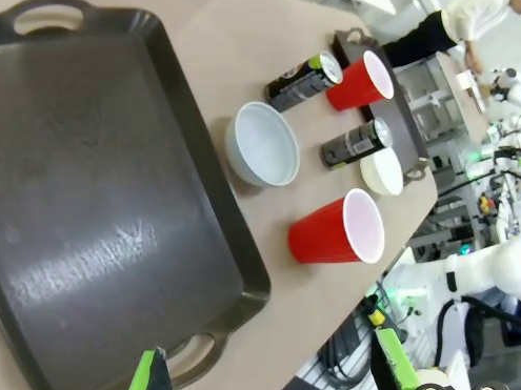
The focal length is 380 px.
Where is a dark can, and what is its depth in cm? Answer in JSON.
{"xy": [320, 72], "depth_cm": 51.5}
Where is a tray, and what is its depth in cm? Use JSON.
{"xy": [113, 245], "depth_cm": 36.2}
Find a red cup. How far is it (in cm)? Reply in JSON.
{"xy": [367, 84], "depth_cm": 65.0}
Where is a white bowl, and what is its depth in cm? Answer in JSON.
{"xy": [262, 147], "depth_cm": 51.9}
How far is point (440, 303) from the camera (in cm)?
94.8
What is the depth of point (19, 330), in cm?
27.1
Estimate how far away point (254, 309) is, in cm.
42.5
